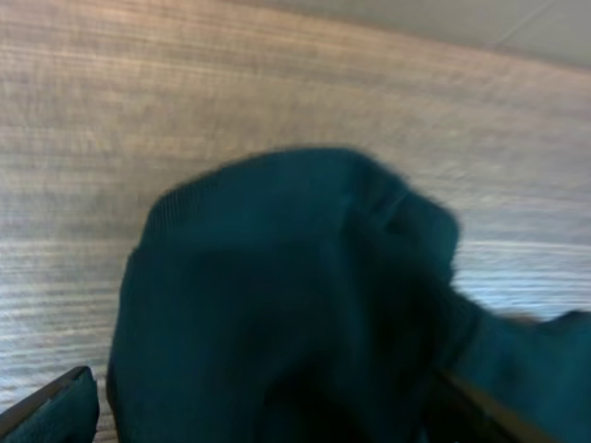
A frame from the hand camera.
1. How far do the arm's fingertips sit from the dark green corduroy garment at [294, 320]?
Straight-line range from the fingertips to the dark green corduroy garment: 0.044 m.
